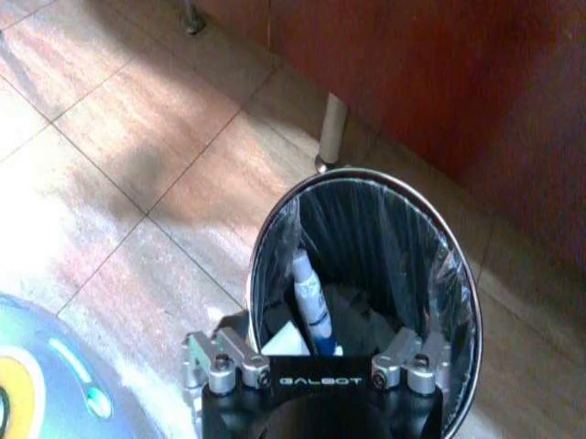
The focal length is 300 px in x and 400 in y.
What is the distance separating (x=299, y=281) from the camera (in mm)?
396

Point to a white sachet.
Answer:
[285, 340]

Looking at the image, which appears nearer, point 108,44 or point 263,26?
point 263,26

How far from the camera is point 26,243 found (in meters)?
0.58

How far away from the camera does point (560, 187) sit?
0.38 m

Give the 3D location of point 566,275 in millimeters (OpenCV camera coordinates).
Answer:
(581, 78, 633)

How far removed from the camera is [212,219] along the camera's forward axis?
627mm

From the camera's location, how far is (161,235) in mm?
605

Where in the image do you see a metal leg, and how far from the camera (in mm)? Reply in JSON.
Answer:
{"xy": [330, 136], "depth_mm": 624}

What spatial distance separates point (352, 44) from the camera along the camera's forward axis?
1.461ft

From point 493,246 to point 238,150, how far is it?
59.4cm

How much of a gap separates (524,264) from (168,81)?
905 mm

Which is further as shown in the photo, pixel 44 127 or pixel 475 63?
pixel 44 127

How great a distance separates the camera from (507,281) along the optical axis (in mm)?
620

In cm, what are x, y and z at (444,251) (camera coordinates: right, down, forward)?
(16.1, 2.0, 31.9)

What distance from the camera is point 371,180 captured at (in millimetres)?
344

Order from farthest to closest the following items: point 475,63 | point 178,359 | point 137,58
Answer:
1. point 137,58
2. point 178,359
3. point 475,63

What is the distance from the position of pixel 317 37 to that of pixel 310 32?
0.01 meters

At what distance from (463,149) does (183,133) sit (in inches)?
23.27
